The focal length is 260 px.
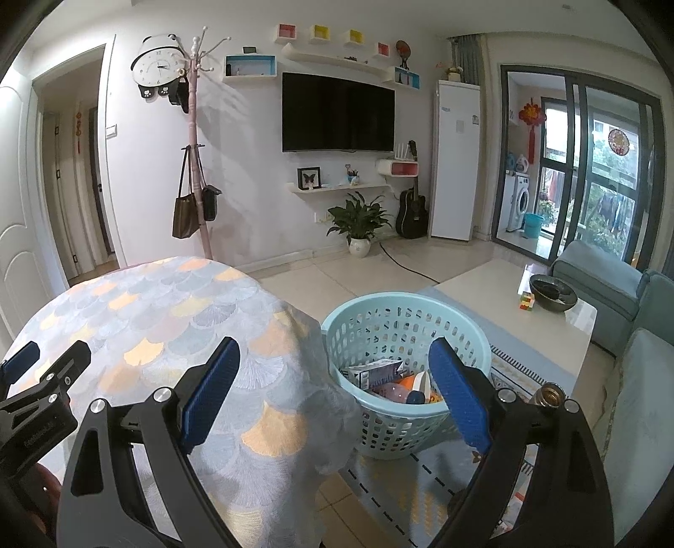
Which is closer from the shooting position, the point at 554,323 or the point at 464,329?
the point at 464,329

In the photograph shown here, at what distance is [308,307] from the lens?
1.582 metres

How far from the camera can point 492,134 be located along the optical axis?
84.88 inches

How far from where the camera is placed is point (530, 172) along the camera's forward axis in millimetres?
2932

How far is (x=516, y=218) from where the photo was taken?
9.706 ft

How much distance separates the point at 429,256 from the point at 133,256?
241.6 centimetres

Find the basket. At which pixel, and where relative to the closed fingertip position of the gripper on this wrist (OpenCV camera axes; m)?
(404, 429), offset (0.092, 0.178, 0.175)

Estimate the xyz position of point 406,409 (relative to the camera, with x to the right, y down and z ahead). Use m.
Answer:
(0.080, 0.154, 0.263)

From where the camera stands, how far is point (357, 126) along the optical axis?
1.887 metres

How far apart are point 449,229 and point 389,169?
94.7cm

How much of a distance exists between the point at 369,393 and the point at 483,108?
9.409 ft

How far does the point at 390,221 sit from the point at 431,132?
114.0cm

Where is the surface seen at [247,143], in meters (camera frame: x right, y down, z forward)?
(-0.624, -0.920, 1.577)

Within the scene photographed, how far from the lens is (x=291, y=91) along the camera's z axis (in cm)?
150.1

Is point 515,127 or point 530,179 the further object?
point 530,179

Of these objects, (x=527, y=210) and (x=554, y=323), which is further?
(x=527, y=210)

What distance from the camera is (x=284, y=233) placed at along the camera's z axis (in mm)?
2015

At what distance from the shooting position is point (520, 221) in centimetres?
304.0
